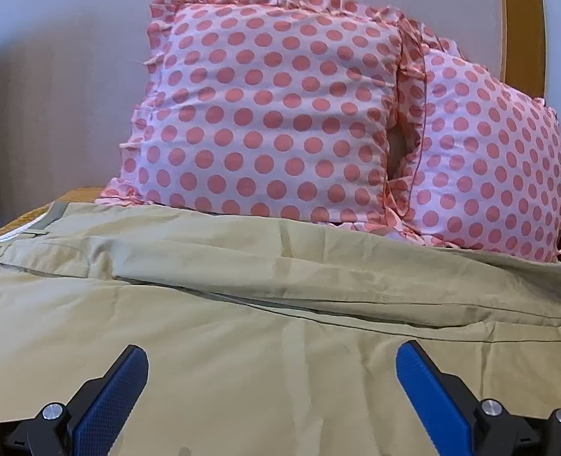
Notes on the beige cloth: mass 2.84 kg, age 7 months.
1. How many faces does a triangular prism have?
A triangular prism has five faces.
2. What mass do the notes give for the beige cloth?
2.84 kg
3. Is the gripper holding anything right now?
No, the gripper's jaws are open and nothing is between them.
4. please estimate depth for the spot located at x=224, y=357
18.7 centimetres.
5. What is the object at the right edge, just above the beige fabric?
A polka-dot pillow
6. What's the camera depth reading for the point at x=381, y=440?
13.6 centimetres.
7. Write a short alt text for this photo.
Two frilly polka-dot pillows rest behind a beige cloth, with a robot gripper's two blue-padded fingers in the foreground.
